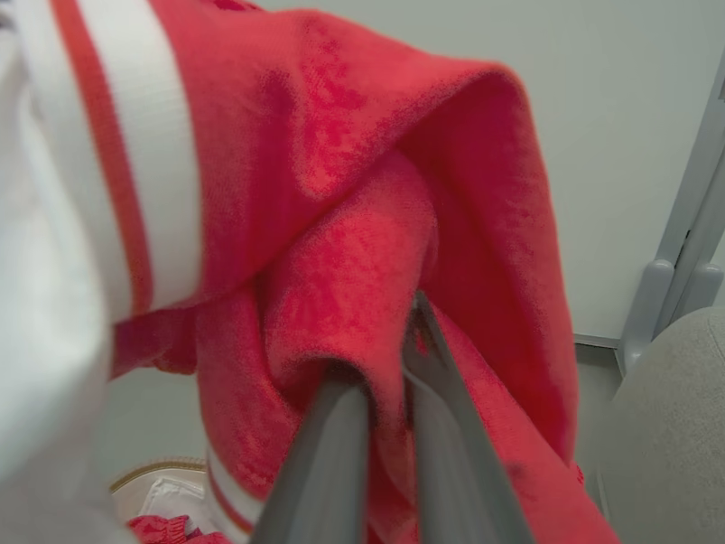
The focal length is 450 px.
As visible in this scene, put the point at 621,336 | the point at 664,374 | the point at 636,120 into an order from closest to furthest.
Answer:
the point at 664,374 → the point at 636,120 → the point at 621,336

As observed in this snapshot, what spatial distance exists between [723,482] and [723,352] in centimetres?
11.2

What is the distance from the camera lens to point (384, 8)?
565 mm

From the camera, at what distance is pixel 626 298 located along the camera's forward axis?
68.5cm

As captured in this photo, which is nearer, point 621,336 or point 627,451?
point 627,451

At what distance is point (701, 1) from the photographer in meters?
0.478

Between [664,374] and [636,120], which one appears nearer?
[664,374]

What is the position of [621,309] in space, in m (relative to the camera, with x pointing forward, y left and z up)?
(0.695, -0.413, -0.060)

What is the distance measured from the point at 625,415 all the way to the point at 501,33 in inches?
18.38

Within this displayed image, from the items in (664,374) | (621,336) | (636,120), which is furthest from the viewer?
(621,336)

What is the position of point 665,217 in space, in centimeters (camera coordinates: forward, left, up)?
(60.8, -42.8, 7.7)

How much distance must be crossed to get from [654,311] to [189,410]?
2.465ft

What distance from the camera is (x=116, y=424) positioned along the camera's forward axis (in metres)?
0.720

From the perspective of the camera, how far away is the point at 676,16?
1.612ft

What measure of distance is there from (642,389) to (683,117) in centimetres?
36.1

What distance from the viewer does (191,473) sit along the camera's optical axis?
486 mm

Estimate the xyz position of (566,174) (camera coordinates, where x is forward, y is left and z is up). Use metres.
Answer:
(0.614, -0.288, 0.137)

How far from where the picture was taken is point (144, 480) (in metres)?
0.481

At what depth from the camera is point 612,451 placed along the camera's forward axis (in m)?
0.454

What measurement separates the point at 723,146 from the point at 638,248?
0.549 ft

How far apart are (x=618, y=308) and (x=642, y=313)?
0.035 m

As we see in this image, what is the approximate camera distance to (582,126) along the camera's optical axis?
0.578m
